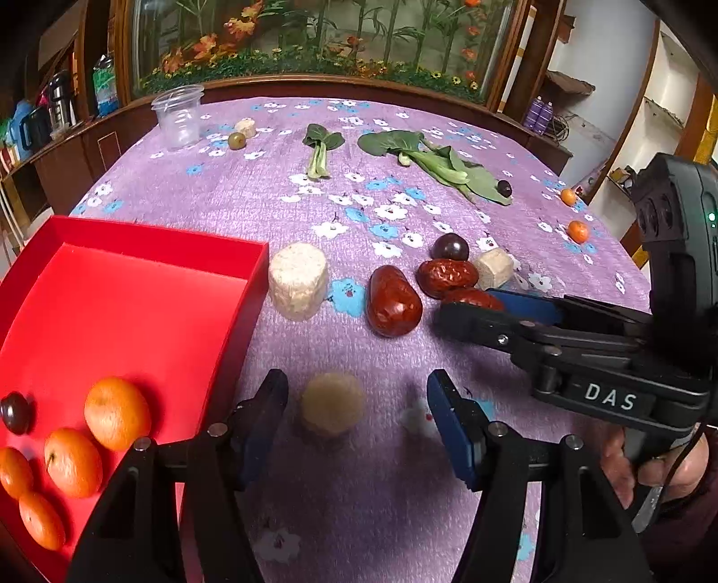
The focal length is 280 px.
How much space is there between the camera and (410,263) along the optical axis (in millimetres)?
195

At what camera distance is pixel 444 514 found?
0.330 feet

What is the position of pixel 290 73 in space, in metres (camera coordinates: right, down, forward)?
(-0.291, -0.985, 0.858)

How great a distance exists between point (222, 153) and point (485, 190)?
336 millimetres

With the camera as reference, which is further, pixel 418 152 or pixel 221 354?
pixel 418 152

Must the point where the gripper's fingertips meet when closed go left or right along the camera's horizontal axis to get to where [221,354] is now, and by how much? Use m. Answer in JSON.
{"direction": "left", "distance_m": 0.055}

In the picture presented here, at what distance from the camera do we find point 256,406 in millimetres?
88

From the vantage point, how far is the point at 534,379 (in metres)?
0.083

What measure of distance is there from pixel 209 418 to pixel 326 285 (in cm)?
9.7

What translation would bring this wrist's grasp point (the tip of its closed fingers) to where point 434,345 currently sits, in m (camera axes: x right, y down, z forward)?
(0.046, -0.009, 0.029)

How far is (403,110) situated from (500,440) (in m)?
0.627

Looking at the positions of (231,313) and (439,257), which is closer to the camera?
(231,313)

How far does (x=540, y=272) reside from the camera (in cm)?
22.6

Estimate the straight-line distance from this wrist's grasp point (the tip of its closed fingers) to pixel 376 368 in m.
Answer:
0.019

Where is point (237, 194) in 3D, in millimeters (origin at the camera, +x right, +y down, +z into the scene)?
(-109, -97, 220)

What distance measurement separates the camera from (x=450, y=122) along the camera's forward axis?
521 mm

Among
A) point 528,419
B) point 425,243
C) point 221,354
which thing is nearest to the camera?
point 221,354

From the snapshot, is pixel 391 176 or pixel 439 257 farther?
pixel 391 176

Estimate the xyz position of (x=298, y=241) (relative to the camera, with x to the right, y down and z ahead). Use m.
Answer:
(-0.044, -0.045, 0.195)

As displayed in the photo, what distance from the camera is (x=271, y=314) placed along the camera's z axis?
0.157m

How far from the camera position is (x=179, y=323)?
0.136 meters

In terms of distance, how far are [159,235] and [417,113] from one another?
1.916ft

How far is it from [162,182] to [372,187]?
23.6 cm

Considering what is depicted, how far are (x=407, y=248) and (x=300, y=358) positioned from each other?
11.8cm

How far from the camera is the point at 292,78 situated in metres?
0.835

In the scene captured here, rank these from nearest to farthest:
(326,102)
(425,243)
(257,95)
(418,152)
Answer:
(425,243) → (418,152) → (326,102) → (257,95)

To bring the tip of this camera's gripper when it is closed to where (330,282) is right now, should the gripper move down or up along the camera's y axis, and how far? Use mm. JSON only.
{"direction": "up", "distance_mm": 47}
